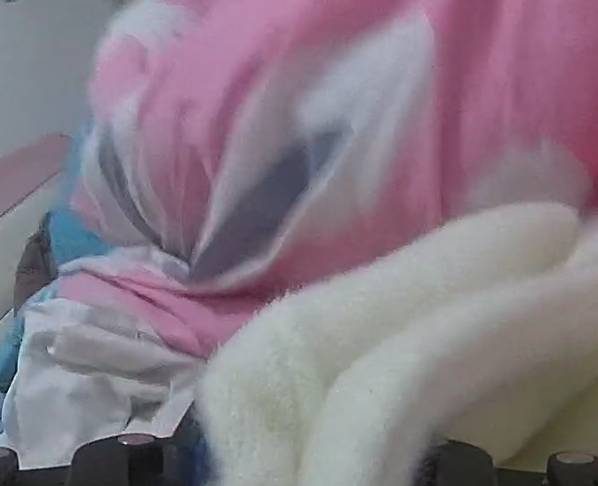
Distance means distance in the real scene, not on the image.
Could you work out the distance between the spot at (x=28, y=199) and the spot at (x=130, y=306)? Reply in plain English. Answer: The segment joining the spot at (x=28, y=199) and the spot at (x=130, y=306) has a length of 127.7 centimeters.
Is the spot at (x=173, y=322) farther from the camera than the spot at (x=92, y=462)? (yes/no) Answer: yes
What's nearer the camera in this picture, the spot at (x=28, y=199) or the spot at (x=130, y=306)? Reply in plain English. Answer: The spot at (x=28, y=199) and the spot at (x=130, y=306) differ in depth, and the closer of them is the spot at (x=130, y=306).
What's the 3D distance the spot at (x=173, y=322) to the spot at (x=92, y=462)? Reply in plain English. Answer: The estimated distance from the spot at (x=92, y=462) to the spot at (x=173, y=322) is 51.9 centimeters.
